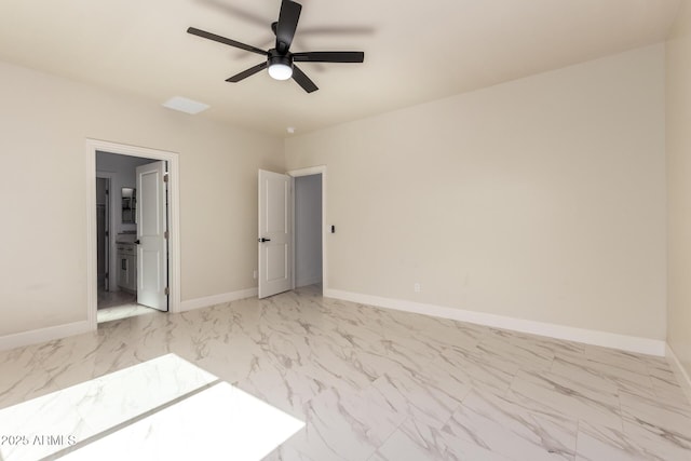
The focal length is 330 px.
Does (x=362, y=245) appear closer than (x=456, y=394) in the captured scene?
No

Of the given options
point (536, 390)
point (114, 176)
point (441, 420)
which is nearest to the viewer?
point (441, 420)

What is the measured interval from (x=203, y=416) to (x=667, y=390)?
305 cm

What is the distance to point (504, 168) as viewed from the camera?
351cm

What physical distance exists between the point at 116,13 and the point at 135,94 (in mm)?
1559

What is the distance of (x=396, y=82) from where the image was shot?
3438 millimetres

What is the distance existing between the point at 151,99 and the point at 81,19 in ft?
4.95

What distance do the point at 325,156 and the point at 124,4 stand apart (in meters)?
3.09

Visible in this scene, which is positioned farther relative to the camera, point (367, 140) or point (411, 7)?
point (367, 140)

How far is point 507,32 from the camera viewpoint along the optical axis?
257 centimetres

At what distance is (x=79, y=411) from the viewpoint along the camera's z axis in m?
1.97

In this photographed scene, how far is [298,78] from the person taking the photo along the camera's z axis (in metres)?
2.70

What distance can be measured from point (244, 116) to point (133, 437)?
3.79 metres

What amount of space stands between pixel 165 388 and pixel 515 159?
12.3ft

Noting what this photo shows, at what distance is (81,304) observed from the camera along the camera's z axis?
11.3 ft

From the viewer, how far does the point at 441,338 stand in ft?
10.6

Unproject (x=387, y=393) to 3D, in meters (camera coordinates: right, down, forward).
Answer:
(0.28, 1.10, 2.19)

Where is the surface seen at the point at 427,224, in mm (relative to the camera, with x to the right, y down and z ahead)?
(1020, -81, 4070)

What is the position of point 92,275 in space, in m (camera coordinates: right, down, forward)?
(-2.73, 0.49, 3.51)

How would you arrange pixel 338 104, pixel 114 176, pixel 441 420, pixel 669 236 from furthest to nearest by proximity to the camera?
pixel 114 176 → pixel 338 104 → pixel 669 236 → pixel 441 420

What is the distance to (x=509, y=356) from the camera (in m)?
2.78

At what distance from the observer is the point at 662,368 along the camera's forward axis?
252 centimetres

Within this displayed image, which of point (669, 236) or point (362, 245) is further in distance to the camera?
point (362, 245)
